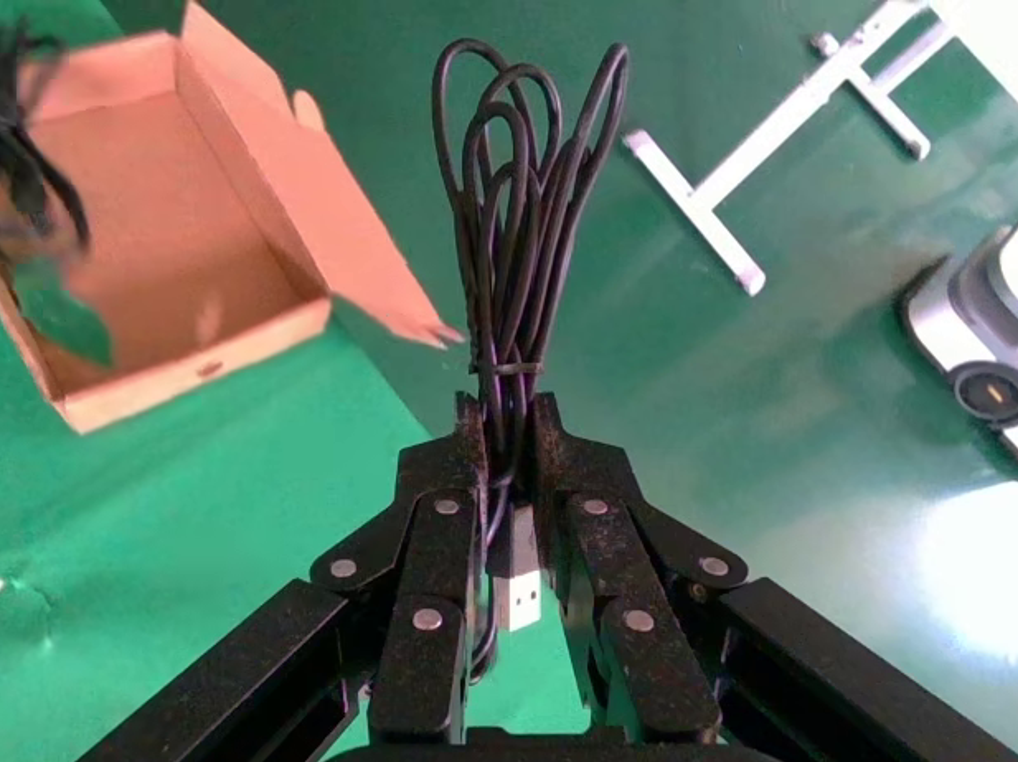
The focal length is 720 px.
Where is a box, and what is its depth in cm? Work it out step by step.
Location: (240, 231)
Endpoints: (64, 61), (249, 364)
Span in the image = √((249 − 64)² + (364 − 61)²) = 355 px
Real span ≈ 25.2 cm
Depth = focal length × real span / span in the image = 720 × 25.2 / 355 = 51.1 cm
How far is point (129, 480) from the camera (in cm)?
45.8
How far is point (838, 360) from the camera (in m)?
1.737
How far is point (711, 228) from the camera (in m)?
1.727
